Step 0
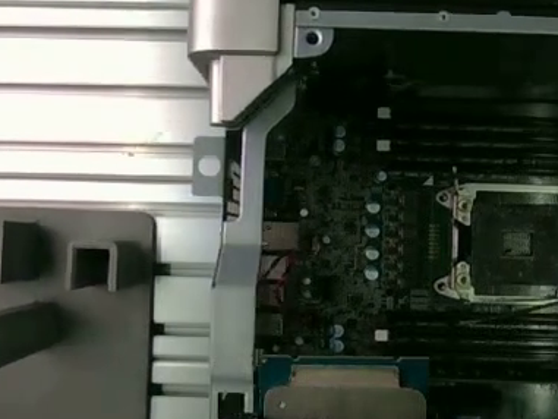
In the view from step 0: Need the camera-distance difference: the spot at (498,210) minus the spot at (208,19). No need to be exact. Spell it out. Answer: one hundred thirty-five millimetres
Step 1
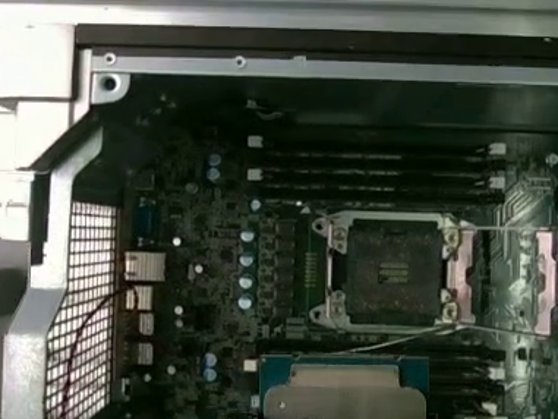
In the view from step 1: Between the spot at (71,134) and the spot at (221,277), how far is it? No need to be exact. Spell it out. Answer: one hundred sixty-two millimetres
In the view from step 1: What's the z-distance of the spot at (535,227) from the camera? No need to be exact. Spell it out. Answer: three hundred fifty-three millimetres
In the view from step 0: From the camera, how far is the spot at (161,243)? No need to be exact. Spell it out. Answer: three hundred ninety-five millimetres
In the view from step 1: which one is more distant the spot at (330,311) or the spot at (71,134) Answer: the spot at (330,311)
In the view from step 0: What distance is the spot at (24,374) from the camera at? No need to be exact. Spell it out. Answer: three hundred eighty-nine millimetres
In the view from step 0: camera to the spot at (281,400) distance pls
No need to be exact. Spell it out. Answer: one hundred fifty-one millimetres
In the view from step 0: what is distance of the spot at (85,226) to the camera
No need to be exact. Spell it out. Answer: three hundred ninety-two millimetres
